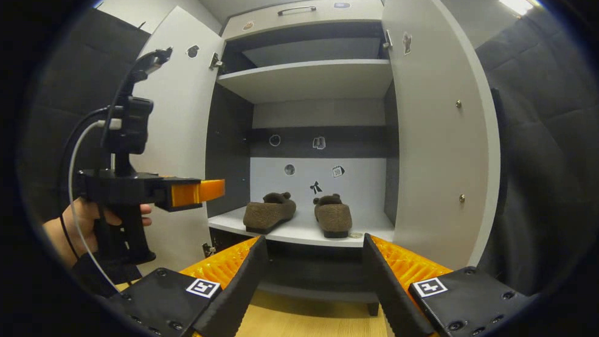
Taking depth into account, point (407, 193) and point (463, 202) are 16.9 cm apart.
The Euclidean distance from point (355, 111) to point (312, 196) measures 37.0 cm.
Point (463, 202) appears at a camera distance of 12.3 cm.
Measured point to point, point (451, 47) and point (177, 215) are 55.8 cm apart.
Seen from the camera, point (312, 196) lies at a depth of 67.1 cm.
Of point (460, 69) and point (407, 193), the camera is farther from point (407, 193).
